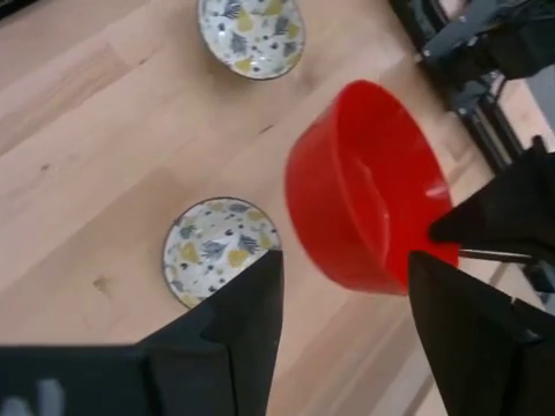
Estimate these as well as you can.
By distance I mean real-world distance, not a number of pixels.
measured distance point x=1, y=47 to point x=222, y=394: 43 cm
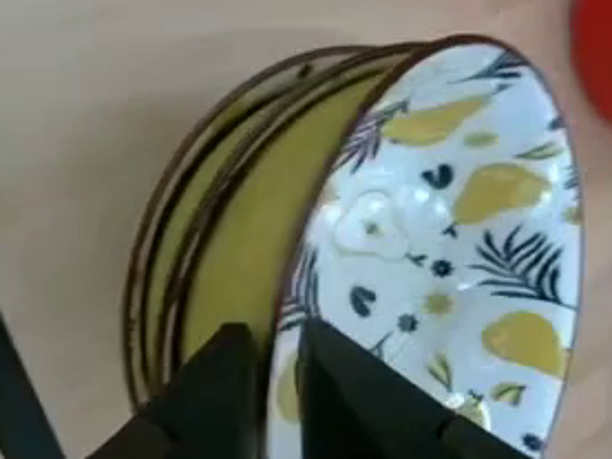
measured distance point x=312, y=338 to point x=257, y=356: 1 cm
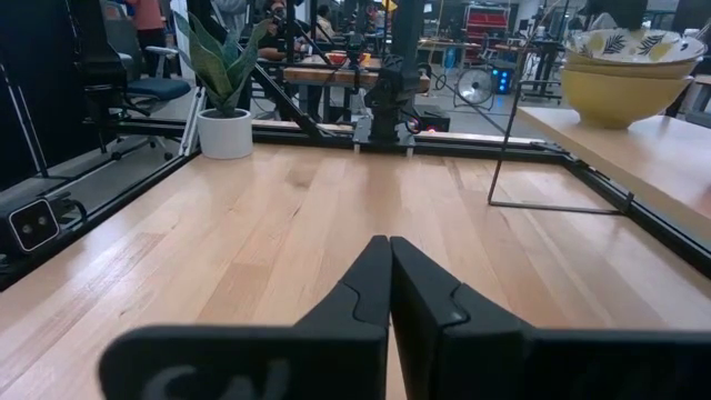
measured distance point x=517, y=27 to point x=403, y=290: 518 cm
